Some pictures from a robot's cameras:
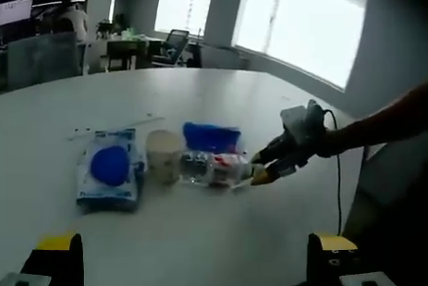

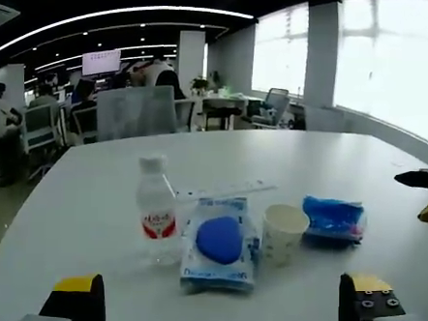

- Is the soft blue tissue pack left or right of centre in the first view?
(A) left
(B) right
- (A) left
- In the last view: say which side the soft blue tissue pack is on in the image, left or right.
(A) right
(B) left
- (A) right
